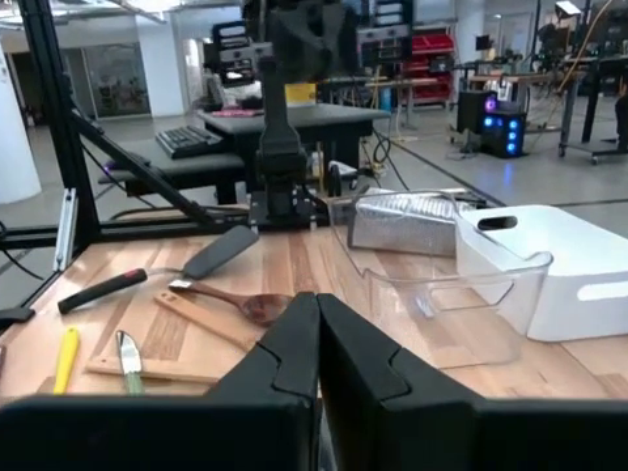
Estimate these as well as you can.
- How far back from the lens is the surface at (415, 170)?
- 4.295 m
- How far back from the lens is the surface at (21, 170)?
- 3.644 m
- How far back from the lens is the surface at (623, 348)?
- 0.447 m
